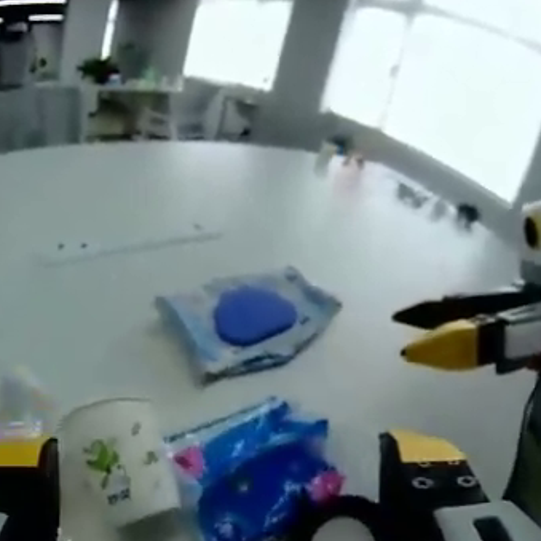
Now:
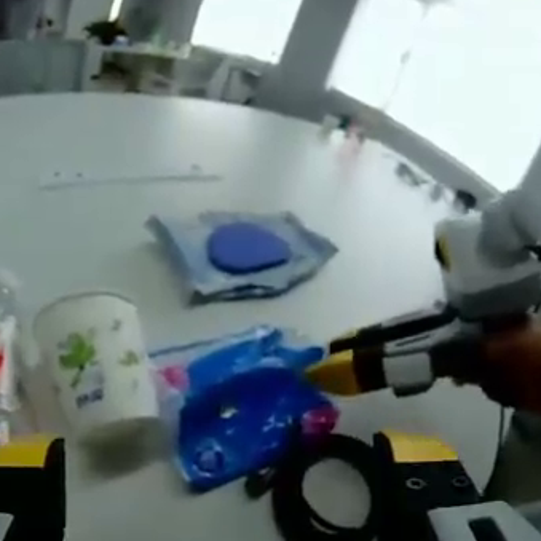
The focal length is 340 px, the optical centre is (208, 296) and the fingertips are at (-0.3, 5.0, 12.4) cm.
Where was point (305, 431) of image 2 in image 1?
[314, 497]
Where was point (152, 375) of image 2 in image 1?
[171, 465]
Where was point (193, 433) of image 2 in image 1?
[211, 510]
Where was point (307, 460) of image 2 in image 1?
[316, 521]
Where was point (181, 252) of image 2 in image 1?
[188, 331]
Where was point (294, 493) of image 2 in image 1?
out of view
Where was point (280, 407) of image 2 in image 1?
[290, 479]
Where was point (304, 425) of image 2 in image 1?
[312, 491]
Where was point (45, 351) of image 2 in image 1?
[73, 454]
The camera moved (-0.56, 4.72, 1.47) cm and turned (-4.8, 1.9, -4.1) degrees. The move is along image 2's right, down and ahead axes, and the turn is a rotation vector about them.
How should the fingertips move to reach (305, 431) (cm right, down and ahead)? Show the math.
Match in image 1: (314, 497)
Lens distortion: too large to triangulate
Estimated depth ~ 22.3 cm
Right of the camera ~ 6.9 cm
Down from the camera ~ 9.7 cm
Offset = (right, down, depth) - fingertips = (6.9, 9.7, 22.3) - (-0.3, 5.0, 12.4) = (7.2, 4.7, 9.9) cm
Would the fingertips close on that exact spot? no
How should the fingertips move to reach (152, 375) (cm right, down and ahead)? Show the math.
Match in image 1: (171, 465)
Lens distortion: too large to triangulate
Estimated depth ~ 19.6 cm
Right of the camera ~ -3.4 cm
Down from the camera ~ 4.7 cm
Offset = (right, down, depth) - fingertips = (-3.4, 4.7, 19.6) - (-0.3, 5.0, 12.4) = (-3.1, -0.3, 7.2) cm
Would the fingertips close on that exact spot? no
